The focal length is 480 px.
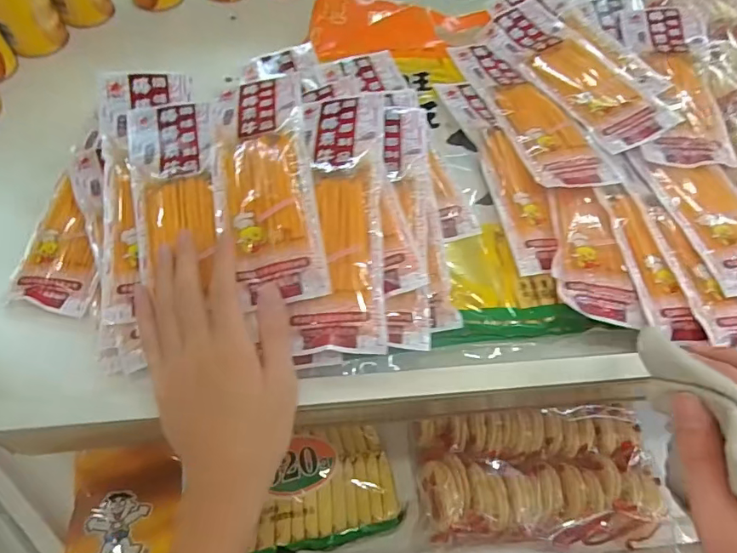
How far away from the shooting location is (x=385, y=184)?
0.39 metres

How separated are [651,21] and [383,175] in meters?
0.41

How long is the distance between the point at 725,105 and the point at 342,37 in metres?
0.41

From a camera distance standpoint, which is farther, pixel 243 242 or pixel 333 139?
pixel 333 139

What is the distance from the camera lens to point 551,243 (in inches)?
16.06

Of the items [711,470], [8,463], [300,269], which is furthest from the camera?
[8,463]

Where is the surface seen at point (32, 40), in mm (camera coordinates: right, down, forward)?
(-383, -269, 550)

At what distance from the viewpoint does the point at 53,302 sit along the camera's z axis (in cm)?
39.9

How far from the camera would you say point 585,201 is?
1.410 ft

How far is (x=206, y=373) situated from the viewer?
0.30 metres

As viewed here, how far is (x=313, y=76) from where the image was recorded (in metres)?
0.49

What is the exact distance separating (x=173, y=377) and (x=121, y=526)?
1.071 feet

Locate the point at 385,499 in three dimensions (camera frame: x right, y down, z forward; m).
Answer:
(0.020, 0.267, 0.577)

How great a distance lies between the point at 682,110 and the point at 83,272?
1.881 ft

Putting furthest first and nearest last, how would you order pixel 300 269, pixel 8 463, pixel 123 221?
pixel 8 463 → pixel 123 221 → pixel 300 269

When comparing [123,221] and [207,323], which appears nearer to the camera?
[207,323]

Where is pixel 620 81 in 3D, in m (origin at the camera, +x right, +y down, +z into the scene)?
(0.257, -0.199, 0.492)

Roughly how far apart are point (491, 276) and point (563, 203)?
99 mm

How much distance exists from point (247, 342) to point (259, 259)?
7.1cm

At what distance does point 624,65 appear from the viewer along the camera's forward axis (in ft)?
1.67

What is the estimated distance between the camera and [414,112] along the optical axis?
17.74 inches

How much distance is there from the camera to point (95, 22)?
0.60 m

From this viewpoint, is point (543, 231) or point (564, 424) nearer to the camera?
point (543, 231)
